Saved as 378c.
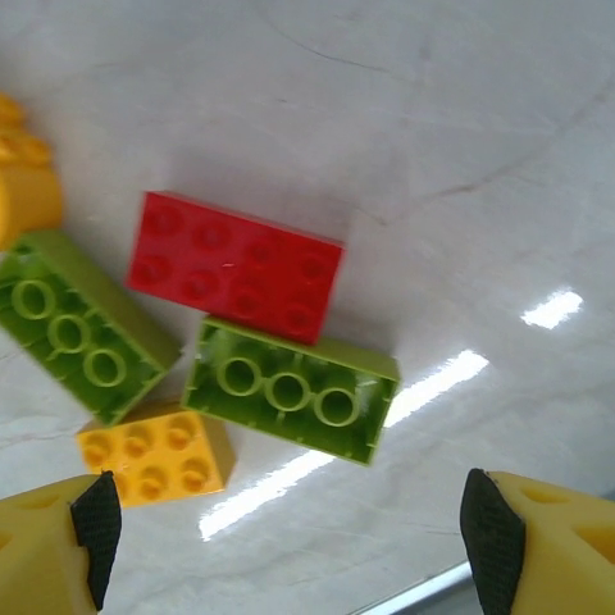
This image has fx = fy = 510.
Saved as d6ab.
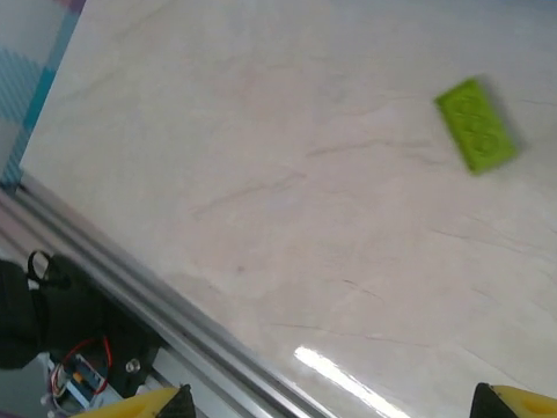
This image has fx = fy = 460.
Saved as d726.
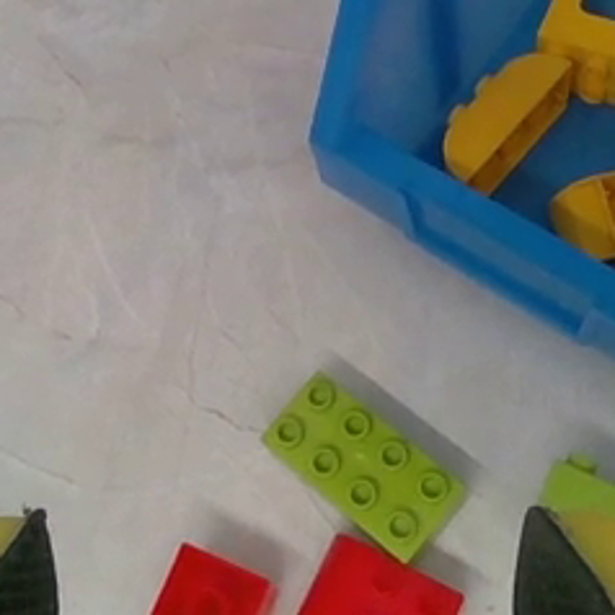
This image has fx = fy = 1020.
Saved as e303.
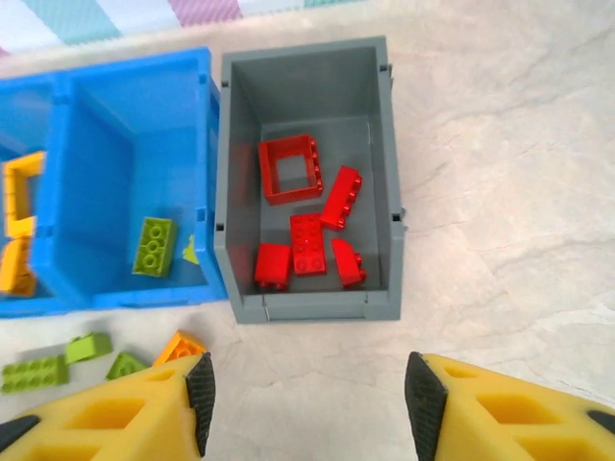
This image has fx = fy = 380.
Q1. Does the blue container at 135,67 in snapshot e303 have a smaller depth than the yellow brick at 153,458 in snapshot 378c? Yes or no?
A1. No.

